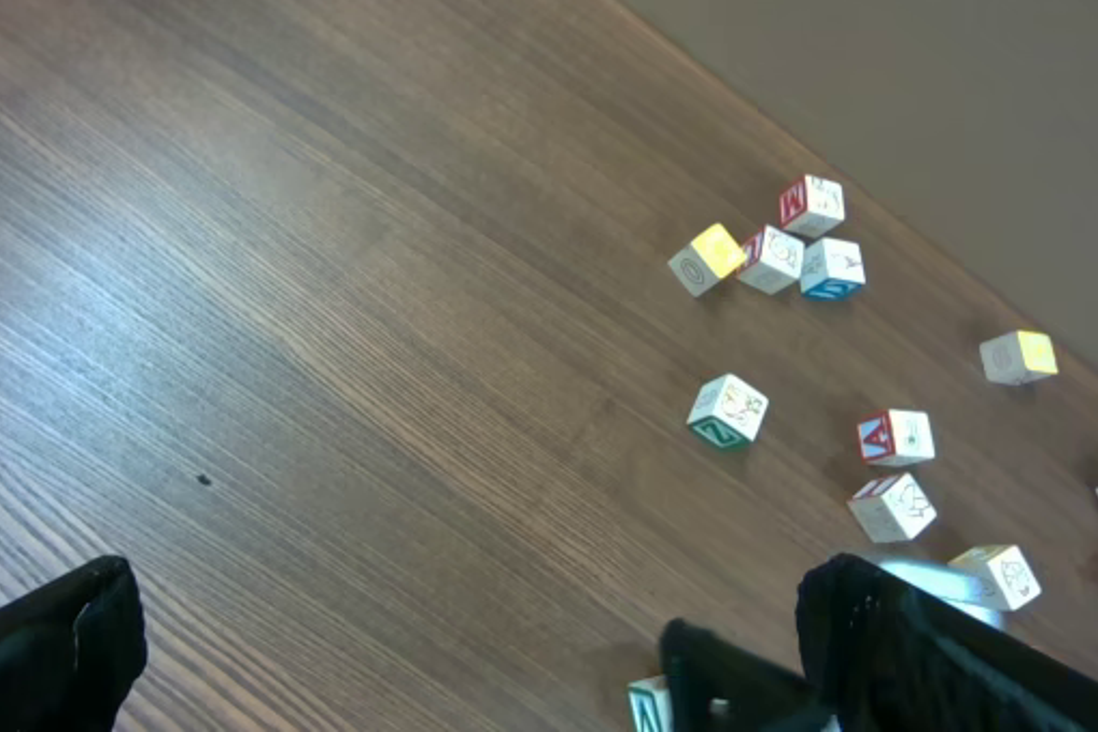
Prompt: Ranked by vertical place in the image, with rank 1 nearest the top edge, which of the white cube near [995, 562] or the green-marked cube near [733, 405] has the higher-numbered rank?
Response: the white cube

Prompt: Which of the white cube near [995, 562] or the green-marked cube near [733, 405] does not have the other one to its right, from the camera's view?
Response: the white cube

Prompt: If this photo were rotated 180 degrees, would the green-marked cube near [733, 405] end up left of centre?
Response: yes

